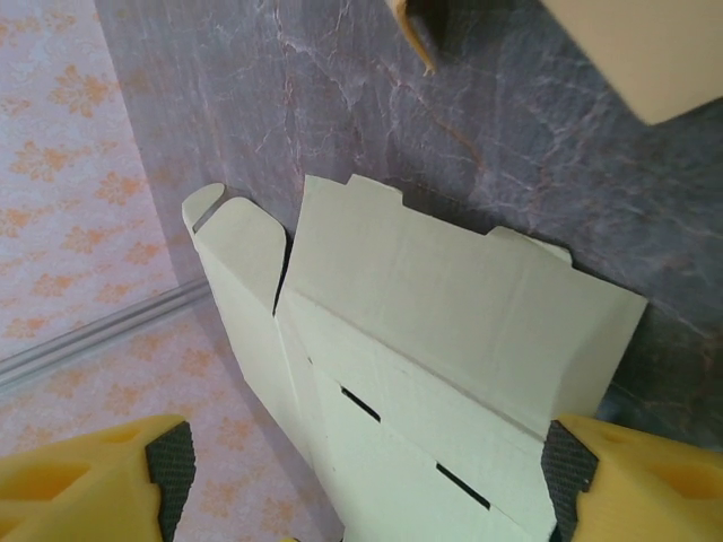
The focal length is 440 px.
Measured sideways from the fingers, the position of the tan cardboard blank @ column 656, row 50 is 4.2 cm right.
